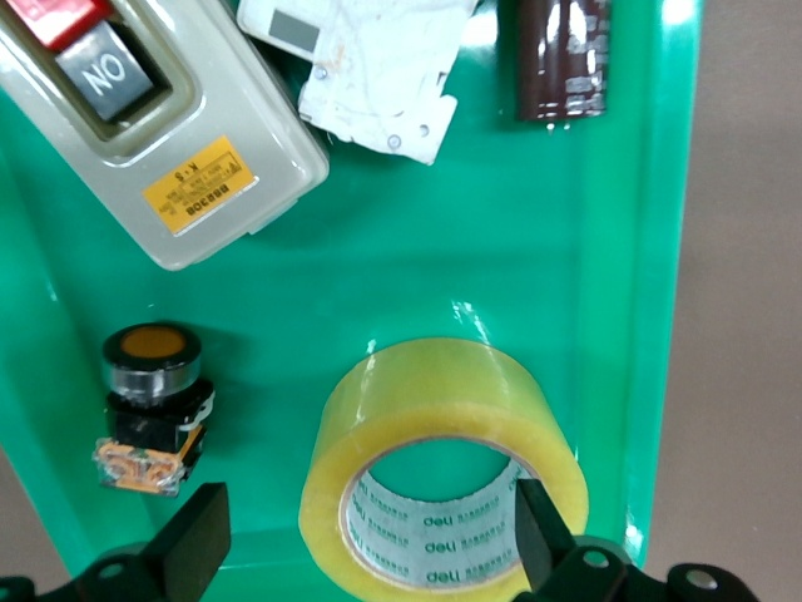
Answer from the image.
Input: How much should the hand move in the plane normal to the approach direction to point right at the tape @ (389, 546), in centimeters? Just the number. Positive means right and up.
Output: 0.3, -4.9
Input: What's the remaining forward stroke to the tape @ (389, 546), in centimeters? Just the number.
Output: 4.7
